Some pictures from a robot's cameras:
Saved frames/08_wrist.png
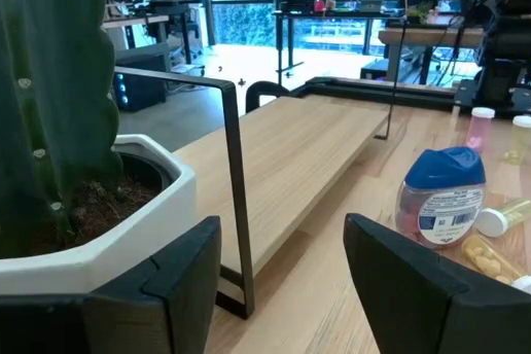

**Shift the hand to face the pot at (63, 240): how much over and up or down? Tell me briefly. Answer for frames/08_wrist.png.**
Approximately 3.8 inches left and 1.0 inches down.

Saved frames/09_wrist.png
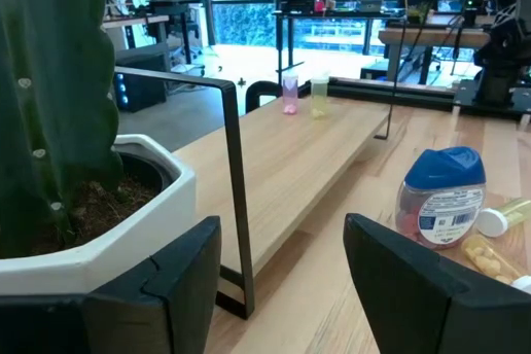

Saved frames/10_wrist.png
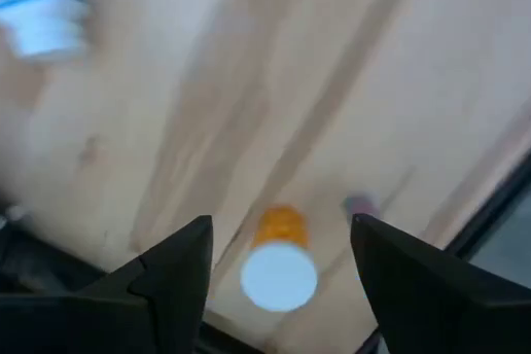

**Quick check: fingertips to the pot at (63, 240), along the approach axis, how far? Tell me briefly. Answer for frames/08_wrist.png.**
Approximately 1.4 inches.

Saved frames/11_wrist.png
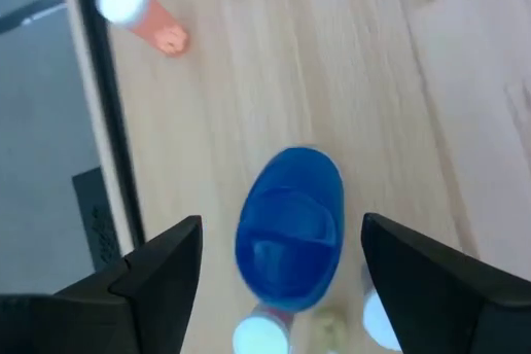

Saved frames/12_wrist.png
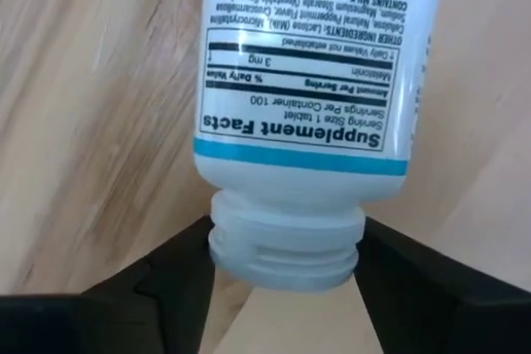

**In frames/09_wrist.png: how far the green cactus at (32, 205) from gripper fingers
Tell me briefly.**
The fingertips are 4.7 inches from the green cactus at (32, 205).

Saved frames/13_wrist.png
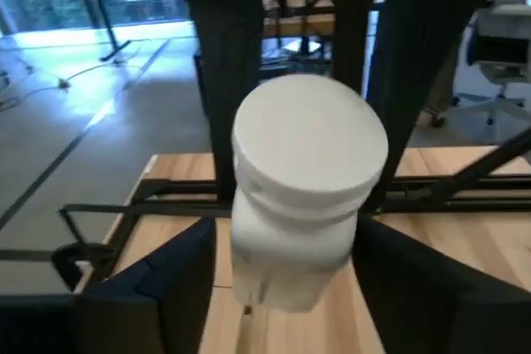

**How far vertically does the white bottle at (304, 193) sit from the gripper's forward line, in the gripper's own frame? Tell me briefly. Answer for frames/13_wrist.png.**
Target offset 1.0 inches up.

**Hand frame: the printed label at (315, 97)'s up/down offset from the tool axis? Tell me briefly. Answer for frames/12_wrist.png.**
Shift 1.8 inches up to line up.

